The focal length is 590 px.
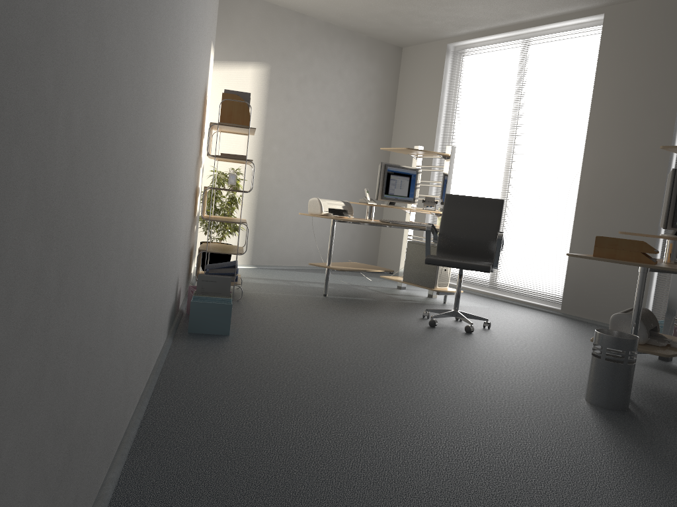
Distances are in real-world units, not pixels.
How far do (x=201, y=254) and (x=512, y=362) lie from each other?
108 inches

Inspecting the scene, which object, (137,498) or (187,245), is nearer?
(137,498)

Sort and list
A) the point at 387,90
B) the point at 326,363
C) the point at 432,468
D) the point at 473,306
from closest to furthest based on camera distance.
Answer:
the point at 432,468
the point at 326,363
the point at 473,306
the point at 387,90

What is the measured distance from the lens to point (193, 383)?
2629 mm

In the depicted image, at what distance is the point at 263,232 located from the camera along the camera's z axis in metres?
6.88

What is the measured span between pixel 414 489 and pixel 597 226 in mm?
4418

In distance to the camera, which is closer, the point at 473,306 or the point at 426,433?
the point at 426,433

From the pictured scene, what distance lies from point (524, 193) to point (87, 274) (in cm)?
570

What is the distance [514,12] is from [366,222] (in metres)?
2.83

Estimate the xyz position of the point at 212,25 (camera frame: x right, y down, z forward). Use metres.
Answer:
(-1.02, -1.85, 4.74)

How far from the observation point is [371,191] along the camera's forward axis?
7784 mm

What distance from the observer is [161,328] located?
290 cm

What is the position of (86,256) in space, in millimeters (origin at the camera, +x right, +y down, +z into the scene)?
(-514, 6, 1198)

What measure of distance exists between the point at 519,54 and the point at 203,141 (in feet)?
11.9

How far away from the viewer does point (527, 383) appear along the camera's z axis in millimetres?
3237

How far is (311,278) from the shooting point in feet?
21.2

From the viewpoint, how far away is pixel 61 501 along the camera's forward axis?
1.18 meters

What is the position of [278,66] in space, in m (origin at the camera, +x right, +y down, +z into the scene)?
(-0.68, -2.14, 6.70)

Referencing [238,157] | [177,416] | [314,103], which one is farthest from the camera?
[314,103]

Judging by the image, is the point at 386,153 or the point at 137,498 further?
the point at 386,153

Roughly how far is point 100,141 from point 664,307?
5.18 m

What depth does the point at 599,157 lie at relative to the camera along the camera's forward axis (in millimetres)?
5559

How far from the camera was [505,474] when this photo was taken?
204 centimetres
